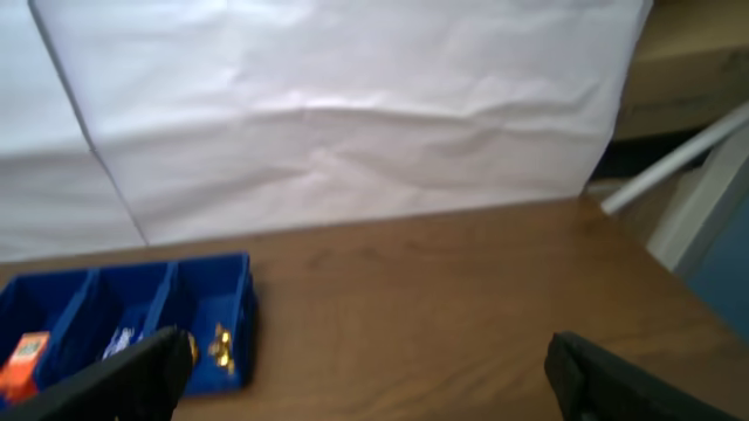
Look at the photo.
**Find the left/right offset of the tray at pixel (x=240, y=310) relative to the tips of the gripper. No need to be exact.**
Left: 16 centimetres.

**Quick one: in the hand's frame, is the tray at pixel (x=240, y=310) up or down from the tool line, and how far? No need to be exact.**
Down: 24 centimetres.

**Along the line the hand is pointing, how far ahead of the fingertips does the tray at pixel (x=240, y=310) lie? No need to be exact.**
Around 26 centimetres.

